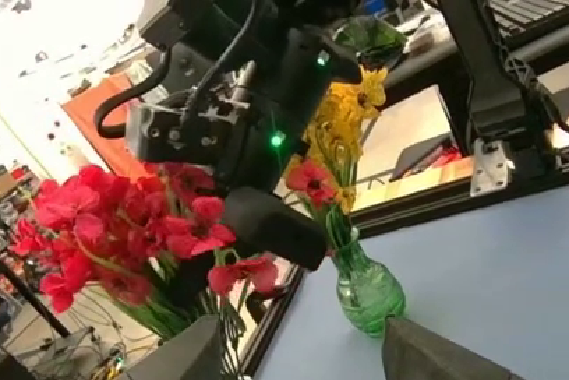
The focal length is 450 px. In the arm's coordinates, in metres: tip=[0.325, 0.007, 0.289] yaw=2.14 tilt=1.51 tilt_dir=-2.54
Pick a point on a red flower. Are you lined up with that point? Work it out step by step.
Red flower: pixel (308, 179)
Spot straight below the gripper: below the image
Error right in the image ≈ 0.010 m
Error up in the image ≈ 0.262 m
Image right, in the arm's axes = (cos(yaw), sin(yaw)) = (cos(2.14), sin(2.14)) = (-0.539, 0.842)
Image up, in the arm's axes = (-sin(yaw), cos(yaw)) = (-0.842, -0.539)
Move = error right · image right + error up · image up = 0.010 · (-0.539, 0.842) + 0.262 · (-0.842, -0.539) = (-0.226, -0.133) m
Goal = tip + move = (0.325, 0.007) + (-0.226, -0.133) = (0.099, -0.126) m
Distance to move = √((-0.226)² + (-0.133)²) = 0.262 m
Lined up (within 0.02 m)? 0.262 ≥ 0.02, so no
